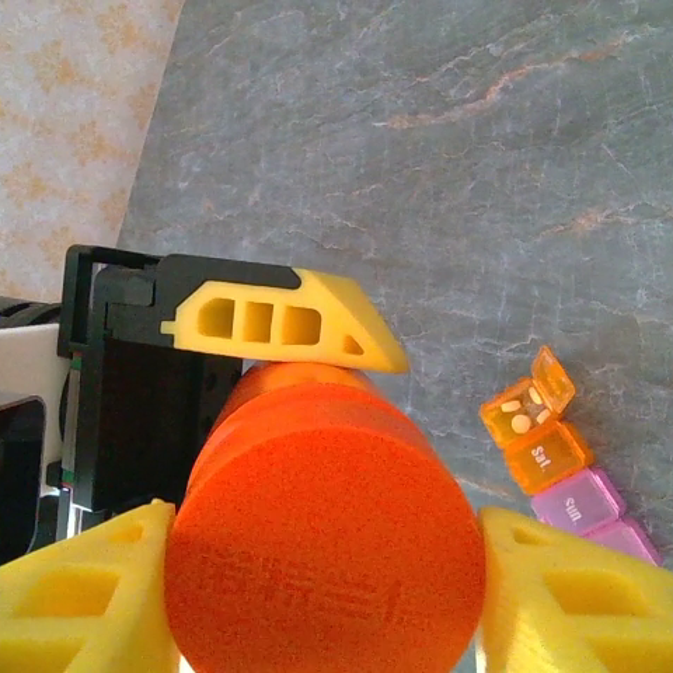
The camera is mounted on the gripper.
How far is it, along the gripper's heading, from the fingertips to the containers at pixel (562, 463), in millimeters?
163 mm.

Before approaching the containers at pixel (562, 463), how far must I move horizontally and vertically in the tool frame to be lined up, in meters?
Right: 0.123 m and down: 0.118 m.

